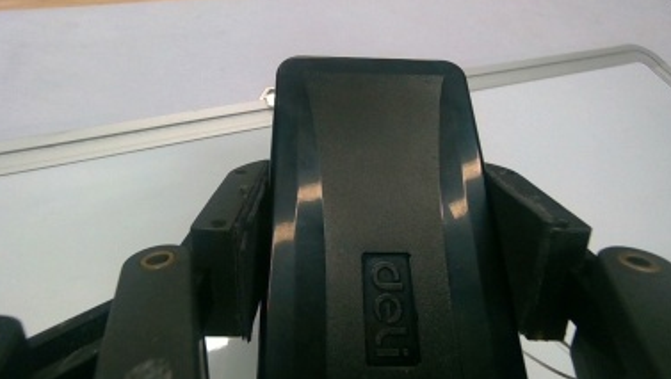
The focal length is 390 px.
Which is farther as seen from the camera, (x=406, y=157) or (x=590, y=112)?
(x=590, y=112)

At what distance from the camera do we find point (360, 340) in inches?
2.76

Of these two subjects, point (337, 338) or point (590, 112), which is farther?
point (590, 112)

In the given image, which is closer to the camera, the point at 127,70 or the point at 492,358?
the point at 492,358

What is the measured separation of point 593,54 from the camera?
0.287 metres

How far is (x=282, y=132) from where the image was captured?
9.2 cm

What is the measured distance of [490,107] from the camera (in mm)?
233

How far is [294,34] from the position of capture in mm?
248

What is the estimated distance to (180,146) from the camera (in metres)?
0.175

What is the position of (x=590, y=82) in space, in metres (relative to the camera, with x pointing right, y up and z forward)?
(0.177, 0.074, 0.269)

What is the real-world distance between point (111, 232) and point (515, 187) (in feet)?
0.475

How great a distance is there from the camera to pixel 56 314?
5.22 inches

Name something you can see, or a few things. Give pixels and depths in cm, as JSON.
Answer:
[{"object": "black board eraser", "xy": [371, 193], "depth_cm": 8.5}]

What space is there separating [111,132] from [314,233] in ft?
0.450

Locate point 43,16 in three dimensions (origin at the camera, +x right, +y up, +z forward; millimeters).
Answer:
(-169, 100, 218)

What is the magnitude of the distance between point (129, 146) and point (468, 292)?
155 mm

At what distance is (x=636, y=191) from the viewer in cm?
22.0

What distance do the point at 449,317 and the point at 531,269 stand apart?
17mm
